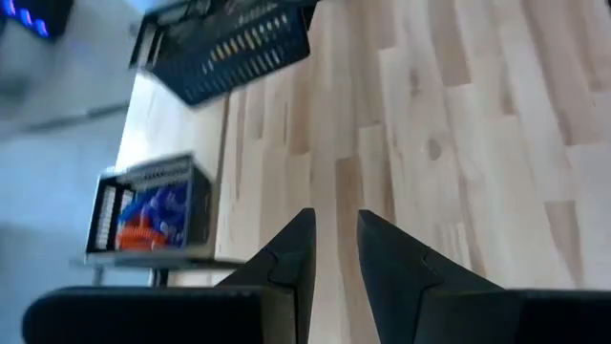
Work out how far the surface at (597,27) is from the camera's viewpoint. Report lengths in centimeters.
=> about 42.6 cm
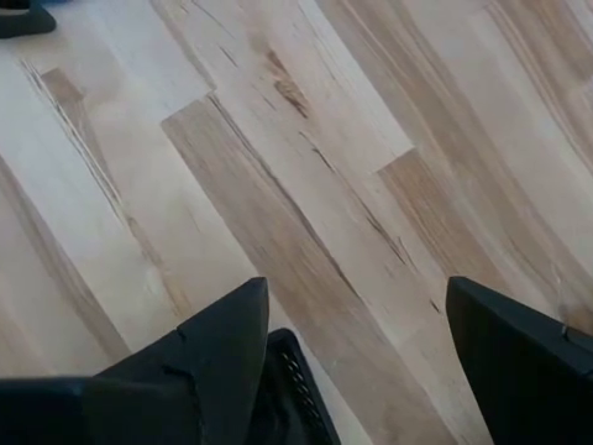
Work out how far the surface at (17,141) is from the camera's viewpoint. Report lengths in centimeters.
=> about 25.5 cm
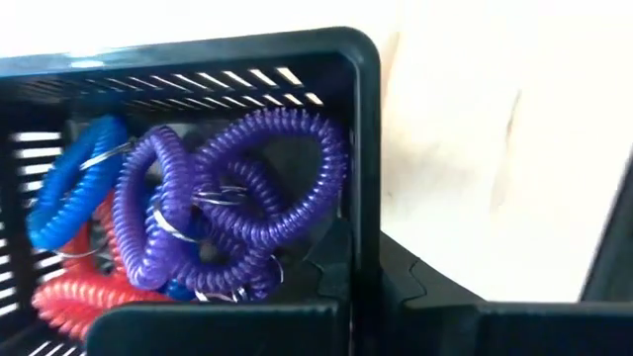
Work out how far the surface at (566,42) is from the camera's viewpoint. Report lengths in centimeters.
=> about 12.9 cm
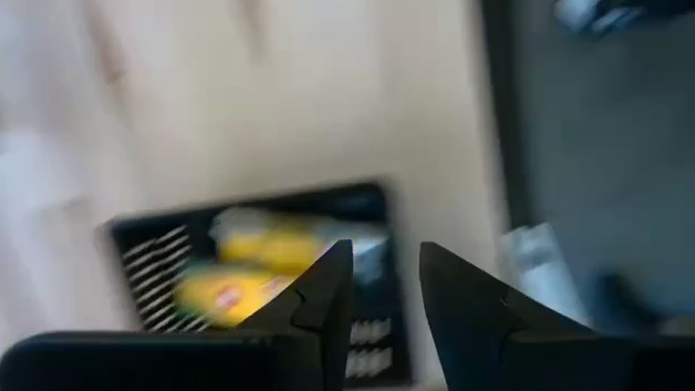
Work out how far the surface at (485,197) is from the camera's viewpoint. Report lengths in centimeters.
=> about 21.4 cm
